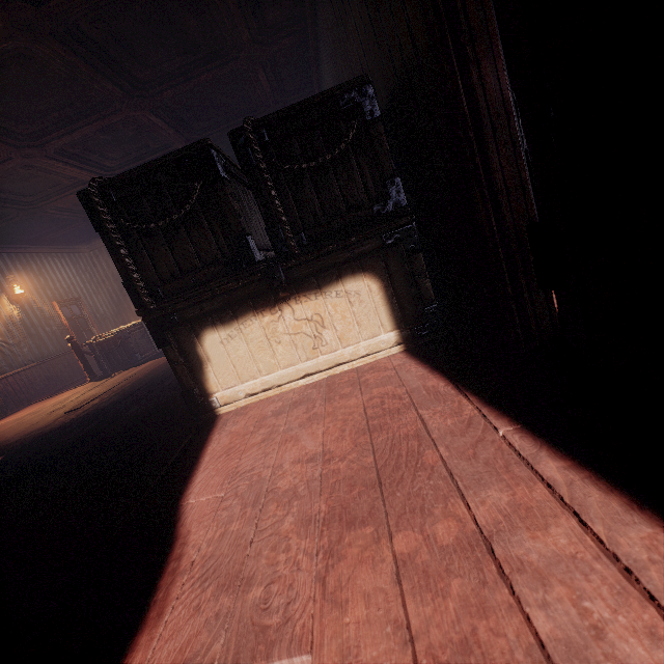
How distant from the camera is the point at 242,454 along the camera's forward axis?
1820 mm

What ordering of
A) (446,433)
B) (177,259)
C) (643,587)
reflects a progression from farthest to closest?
(177,259), (446,433), (643,587)

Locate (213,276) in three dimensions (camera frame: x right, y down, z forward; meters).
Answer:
(-0.84, -0.39, 2.35)

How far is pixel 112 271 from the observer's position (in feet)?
38.4

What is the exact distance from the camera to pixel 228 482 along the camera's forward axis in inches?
63.1

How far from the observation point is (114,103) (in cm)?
489

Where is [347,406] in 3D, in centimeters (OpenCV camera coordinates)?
(9, 43, 192)

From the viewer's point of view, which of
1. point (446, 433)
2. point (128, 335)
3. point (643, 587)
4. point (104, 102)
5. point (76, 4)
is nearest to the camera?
point (643, 587)

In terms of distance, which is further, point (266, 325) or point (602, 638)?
point (266, 325)

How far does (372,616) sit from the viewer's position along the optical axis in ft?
2.66

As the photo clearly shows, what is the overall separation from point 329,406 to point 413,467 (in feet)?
2.71

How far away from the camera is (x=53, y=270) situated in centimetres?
995

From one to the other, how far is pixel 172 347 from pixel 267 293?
816mm

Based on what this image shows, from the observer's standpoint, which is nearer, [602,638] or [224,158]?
[602,638]

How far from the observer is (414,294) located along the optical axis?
7.79ft

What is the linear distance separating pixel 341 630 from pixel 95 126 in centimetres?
706

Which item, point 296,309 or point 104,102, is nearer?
point 296,309

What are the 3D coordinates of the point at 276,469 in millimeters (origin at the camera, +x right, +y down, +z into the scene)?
(-262, 649, 1566)

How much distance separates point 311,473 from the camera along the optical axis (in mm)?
1438

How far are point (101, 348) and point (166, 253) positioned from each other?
23.2 ft

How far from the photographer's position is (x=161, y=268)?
92.8 inches

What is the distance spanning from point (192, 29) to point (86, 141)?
2850 millimetres

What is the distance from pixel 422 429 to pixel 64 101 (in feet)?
20.2
